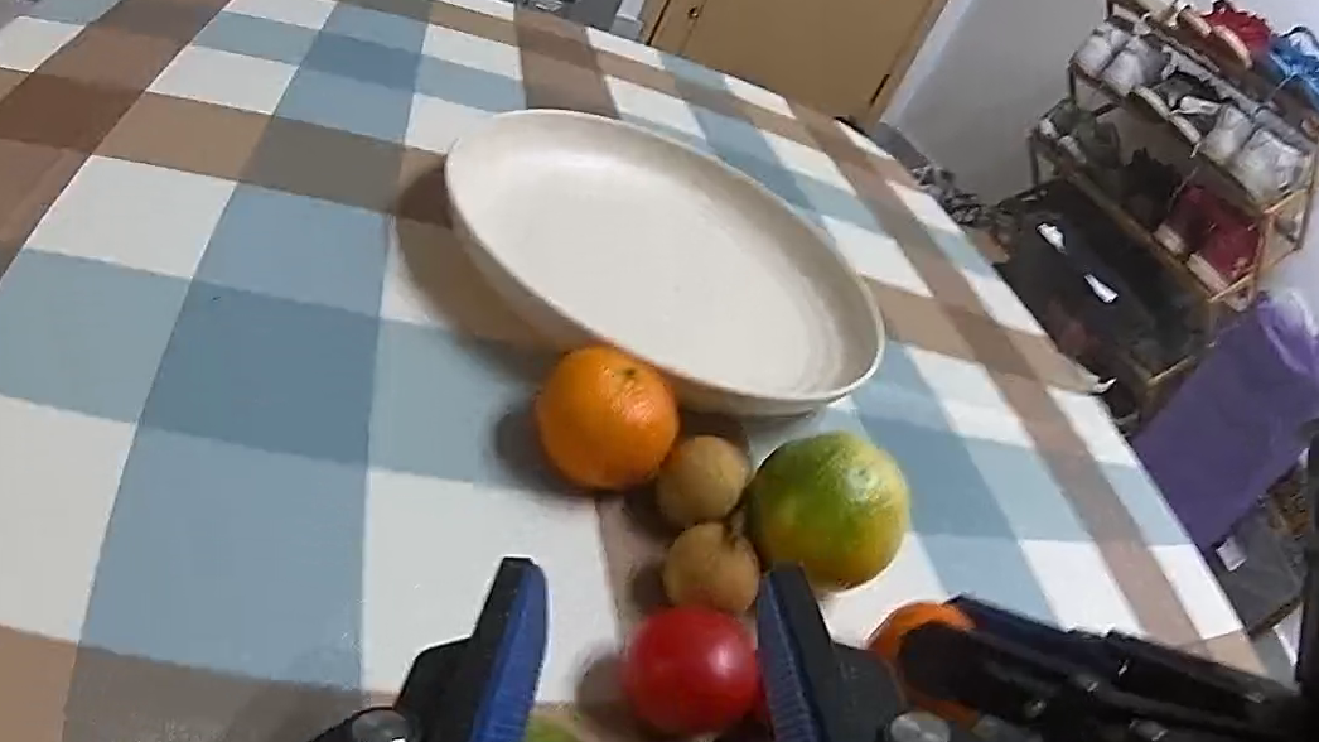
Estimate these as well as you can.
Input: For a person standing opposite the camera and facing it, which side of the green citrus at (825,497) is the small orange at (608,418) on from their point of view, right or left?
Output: right
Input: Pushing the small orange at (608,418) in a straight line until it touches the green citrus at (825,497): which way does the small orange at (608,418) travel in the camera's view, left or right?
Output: right
